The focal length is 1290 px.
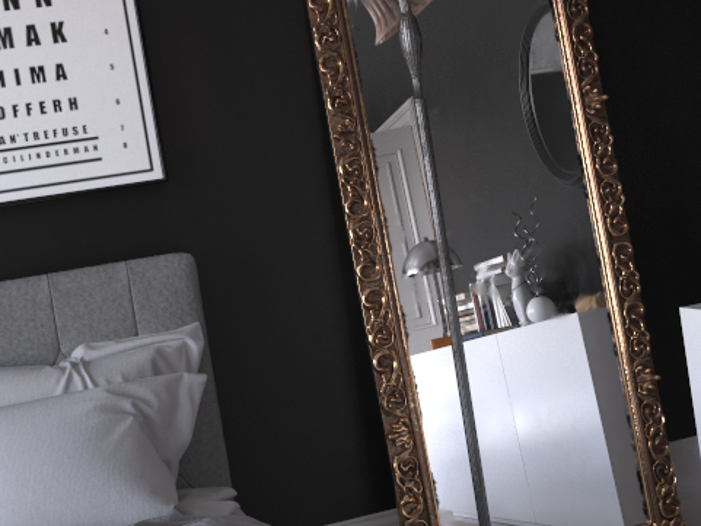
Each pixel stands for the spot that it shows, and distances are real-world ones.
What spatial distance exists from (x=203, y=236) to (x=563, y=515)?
4.94ft

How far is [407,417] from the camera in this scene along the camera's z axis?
417 cm

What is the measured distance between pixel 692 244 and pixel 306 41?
1581 mm

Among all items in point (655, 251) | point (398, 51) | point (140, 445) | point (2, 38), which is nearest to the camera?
point (140, 445)

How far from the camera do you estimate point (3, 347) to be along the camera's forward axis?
12.6 feet

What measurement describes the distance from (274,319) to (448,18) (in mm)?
1159

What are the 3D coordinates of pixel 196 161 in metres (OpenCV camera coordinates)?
(-0.49, -0.33, 4.15)

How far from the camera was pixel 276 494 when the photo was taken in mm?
4243

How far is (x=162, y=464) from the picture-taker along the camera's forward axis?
351 cm

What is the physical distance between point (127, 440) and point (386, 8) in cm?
170

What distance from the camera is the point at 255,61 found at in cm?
419

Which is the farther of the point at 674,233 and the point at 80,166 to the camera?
the point at 674,233

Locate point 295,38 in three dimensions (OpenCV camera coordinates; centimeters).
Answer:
(-18, -73, 422)

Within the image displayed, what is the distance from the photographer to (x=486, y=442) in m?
4.25

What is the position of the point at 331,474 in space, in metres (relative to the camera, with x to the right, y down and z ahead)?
(-0.06, 0.70, 4.29)

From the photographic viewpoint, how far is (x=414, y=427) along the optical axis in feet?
13.6

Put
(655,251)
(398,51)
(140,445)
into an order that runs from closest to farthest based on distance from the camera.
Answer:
(140,445) → (398,51) → (655,251)

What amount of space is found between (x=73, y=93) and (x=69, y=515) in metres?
1.36

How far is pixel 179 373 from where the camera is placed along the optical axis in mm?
3692

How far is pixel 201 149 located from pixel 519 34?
3.77 ft

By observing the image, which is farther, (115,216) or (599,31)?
(599,31)

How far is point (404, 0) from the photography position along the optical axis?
3.61m

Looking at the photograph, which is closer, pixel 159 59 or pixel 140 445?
pixel 140 445
